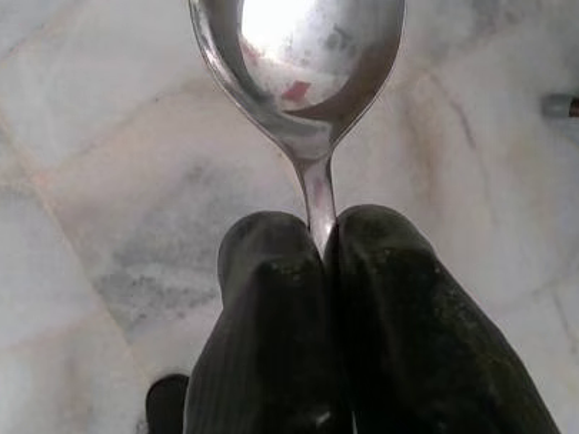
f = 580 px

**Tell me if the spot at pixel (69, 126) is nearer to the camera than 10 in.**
no

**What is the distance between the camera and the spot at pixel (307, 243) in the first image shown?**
3.2 in

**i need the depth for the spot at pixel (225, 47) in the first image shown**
4.2 in

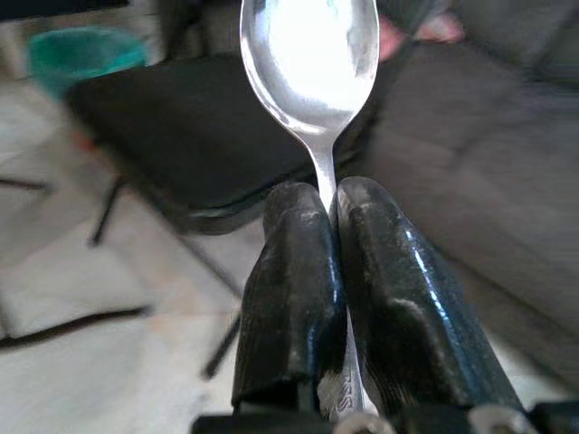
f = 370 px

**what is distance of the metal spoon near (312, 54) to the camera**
4.3 in

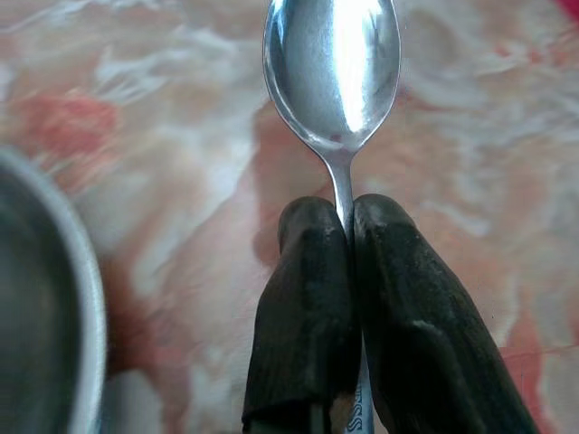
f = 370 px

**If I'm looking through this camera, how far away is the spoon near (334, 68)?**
4.3 in

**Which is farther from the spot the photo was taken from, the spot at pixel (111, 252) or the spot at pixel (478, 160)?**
the spot at pixel (478, 160)

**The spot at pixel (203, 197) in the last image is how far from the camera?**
6.4 in

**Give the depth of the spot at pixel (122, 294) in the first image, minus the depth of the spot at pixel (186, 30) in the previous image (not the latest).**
-10.3 in

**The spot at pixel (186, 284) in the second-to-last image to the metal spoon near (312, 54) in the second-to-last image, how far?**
32.6 in

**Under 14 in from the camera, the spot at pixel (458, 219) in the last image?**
yes

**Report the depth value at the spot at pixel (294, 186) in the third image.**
6.7 in

